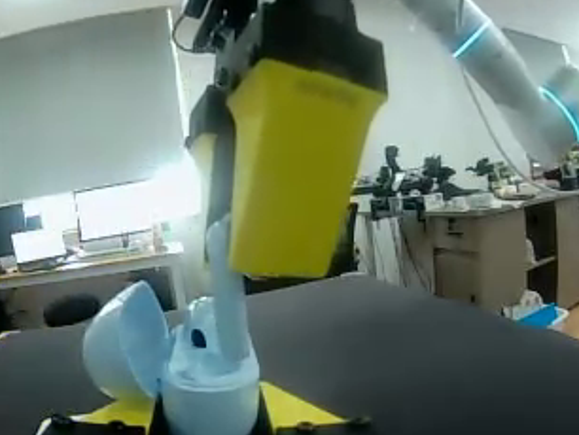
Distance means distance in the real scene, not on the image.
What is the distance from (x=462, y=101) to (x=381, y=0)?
1034mm

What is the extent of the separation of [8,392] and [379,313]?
18.34 inches

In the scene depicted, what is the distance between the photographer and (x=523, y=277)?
67.64 inches

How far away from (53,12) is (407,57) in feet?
8.694

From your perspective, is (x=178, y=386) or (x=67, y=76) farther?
(x=67, y=76)

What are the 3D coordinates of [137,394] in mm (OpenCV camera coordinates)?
(-37, 45, 89)

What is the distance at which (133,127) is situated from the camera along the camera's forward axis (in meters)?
2.417

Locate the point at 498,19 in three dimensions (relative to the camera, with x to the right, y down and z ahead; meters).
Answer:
(2.131, -1.891, 3.156)

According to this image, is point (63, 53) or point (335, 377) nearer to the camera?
point (335, 377)

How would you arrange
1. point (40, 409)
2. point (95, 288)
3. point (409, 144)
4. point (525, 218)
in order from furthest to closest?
point (409, 144) > point (95, 288) > point (525, 218) > point (40, 409)

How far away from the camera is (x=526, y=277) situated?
5.959ft

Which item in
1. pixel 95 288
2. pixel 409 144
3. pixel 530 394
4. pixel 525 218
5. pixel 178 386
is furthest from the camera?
pixel 409 144

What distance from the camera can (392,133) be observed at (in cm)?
284.0

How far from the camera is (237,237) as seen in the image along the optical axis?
0.069m

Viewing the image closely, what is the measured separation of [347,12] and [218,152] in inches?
1.80

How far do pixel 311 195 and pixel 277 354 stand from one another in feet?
1.228

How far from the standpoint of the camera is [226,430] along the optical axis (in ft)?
0.280

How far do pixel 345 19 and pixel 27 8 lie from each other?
9.549ft

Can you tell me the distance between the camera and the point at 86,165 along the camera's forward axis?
7.641 feet

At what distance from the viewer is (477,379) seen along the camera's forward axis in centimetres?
28.6

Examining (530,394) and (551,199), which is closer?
(530,394)

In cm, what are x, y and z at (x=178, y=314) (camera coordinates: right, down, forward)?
(-18.4, 16.5, 63.9)

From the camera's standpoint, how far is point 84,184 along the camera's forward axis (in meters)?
2.321
